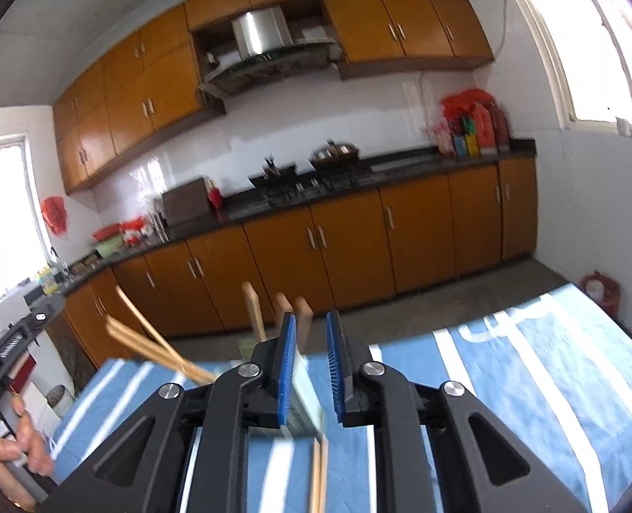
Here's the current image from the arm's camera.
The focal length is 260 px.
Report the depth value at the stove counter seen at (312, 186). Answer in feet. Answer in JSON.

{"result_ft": 4.9}

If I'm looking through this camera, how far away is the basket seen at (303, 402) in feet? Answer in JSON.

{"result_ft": 0.9}

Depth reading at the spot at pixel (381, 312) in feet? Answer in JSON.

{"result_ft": 5.1}

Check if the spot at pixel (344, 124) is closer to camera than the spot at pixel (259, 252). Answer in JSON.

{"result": false}

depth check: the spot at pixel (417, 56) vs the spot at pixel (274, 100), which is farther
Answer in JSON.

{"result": "spot at pixel (274, 100)"}

